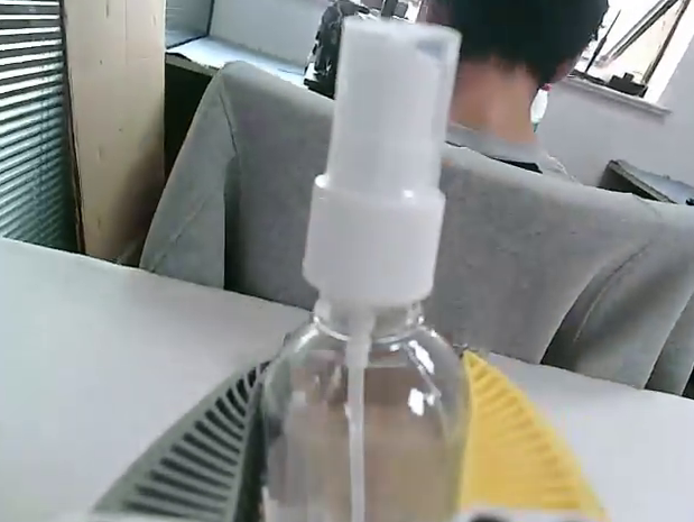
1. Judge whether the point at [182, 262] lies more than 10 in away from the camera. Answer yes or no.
yes
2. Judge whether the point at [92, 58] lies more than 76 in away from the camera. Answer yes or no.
no
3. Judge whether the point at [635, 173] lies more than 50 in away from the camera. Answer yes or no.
yes
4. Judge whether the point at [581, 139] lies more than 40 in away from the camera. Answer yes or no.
yes
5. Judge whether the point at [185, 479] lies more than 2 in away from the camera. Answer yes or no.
yes
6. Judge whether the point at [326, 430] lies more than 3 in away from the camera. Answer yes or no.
yes
